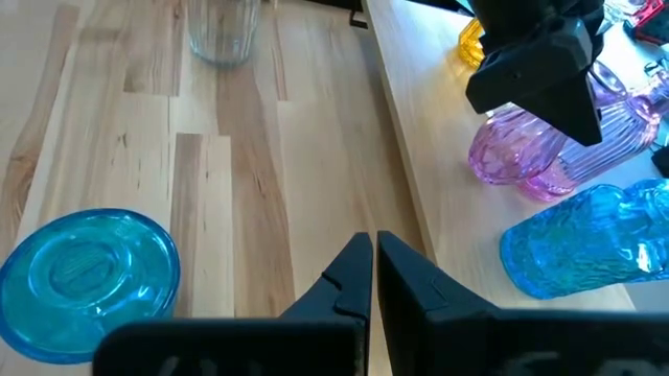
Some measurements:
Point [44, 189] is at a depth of 9.2 inches.
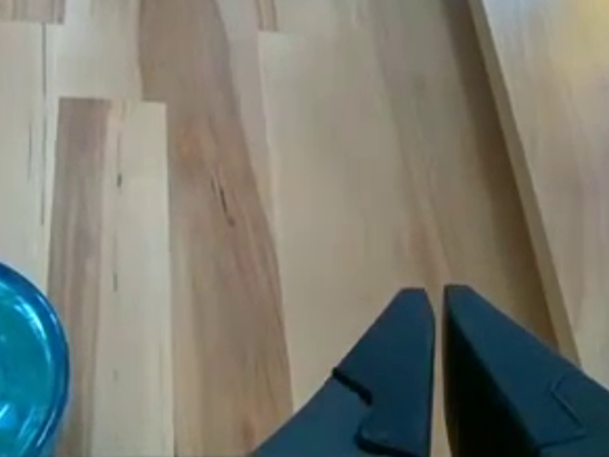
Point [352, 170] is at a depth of 12.6 inches.
